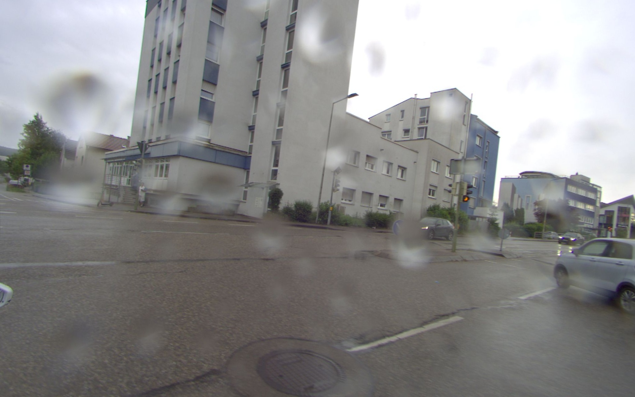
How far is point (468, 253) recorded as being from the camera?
16.3 metres

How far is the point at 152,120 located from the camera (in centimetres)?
2861

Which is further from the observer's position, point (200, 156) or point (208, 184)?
point (200, 156)

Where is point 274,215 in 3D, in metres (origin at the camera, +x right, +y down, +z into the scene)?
(-2.90, 0.54, 21.35)

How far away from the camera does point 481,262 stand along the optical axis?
43.2ft

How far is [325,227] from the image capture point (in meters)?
20.3

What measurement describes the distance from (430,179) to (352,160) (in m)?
11.5

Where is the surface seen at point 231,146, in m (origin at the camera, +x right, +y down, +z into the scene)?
(-6.95, -4.66, 25.84)

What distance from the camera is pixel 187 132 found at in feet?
76.8

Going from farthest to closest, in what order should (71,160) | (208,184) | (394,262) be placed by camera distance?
(71,160) > (208,184) > (394,262)

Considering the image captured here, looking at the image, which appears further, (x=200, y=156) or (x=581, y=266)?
(x=200, y=156)

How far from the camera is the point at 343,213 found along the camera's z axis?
23335 millimetres

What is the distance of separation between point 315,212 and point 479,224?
23621 mm

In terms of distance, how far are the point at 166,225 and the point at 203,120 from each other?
13925 mm

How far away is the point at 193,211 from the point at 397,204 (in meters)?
20.9

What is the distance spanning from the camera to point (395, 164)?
33059 millimetres

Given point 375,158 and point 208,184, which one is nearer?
point 208,184

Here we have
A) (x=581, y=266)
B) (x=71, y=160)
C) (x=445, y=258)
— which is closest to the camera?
(x=581, y=266)

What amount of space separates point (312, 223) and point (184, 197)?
31.1ft

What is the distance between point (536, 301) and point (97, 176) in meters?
59.3

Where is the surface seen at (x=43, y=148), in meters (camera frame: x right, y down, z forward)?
(-62.16, -12.77, 73.59)

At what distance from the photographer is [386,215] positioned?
26507 millimetres

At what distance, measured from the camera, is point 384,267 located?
9.20 m
